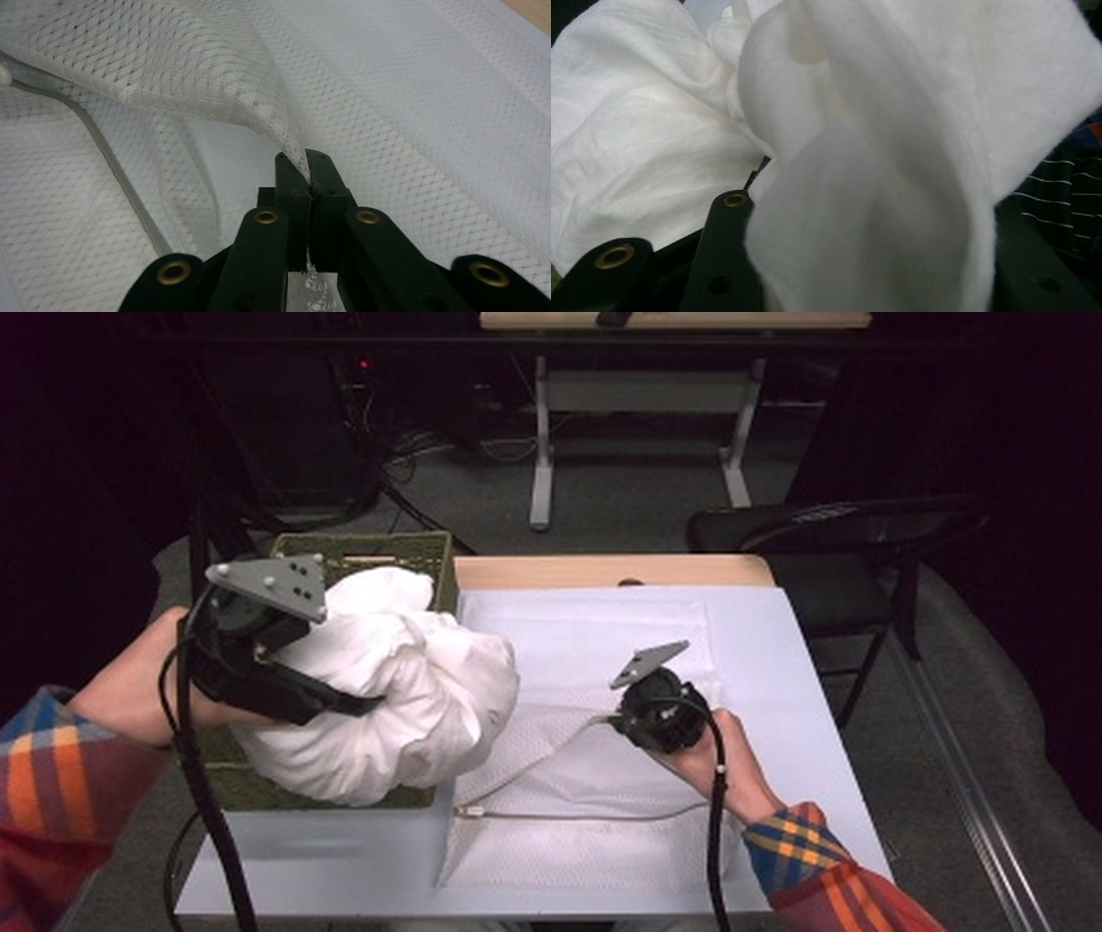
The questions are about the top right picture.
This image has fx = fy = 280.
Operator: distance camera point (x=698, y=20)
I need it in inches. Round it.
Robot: Approx. 19 inches.
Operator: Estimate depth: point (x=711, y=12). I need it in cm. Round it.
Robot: Approx. 50 centimeters.
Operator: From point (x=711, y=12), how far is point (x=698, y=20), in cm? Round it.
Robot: Approx. 3 centimeters.
